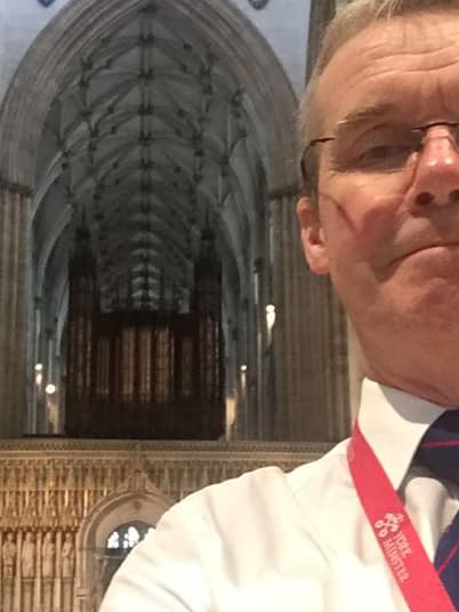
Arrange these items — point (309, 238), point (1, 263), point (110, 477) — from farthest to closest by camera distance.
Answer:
point (1, 263) → point (110, 477) → point (309, 238)

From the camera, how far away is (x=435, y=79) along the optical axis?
1123mm

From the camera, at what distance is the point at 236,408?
3715 centimetres

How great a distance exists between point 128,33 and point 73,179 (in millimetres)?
7596

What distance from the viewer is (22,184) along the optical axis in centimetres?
2428

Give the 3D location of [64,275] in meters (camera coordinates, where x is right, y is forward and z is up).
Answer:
(-6.95, 39.04, 1.27)

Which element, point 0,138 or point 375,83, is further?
point 0,138

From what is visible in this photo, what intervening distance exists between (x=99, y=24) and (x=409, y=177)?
2636 centimetres

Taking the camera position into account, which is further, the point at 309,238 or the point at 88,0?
the point at 88,0

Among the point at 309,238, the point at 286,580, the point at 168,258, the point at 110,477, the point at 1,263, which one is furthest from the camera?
the point at 168,258

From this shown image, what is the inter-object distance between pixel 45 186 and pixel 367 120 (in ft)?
107

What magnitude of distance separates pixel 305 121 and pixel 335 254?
252mm

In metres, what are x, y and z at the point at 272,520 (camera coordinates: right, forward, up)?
(0.05, 1.04, -0.24)

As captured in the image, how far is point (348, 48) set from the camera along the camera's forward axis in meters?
1.22

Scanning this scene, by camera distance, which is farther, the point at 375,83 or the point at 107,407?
the point at 107,407

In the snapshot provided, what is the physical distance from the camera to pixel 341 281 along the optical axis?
115 cm

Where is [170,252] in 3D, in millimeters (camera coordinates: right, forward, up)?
(-2683, 42443, 2400)

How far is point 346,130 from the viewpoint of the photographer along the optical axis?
45.1 inches

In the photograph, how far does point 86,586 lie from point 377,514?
17.9 meters

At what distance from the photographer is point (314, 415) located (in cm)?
2204

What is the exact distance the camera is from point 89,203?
122 feet

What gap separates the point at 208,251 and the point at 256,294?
2.11 meters

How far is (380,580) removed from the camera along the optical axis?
957 millimetres
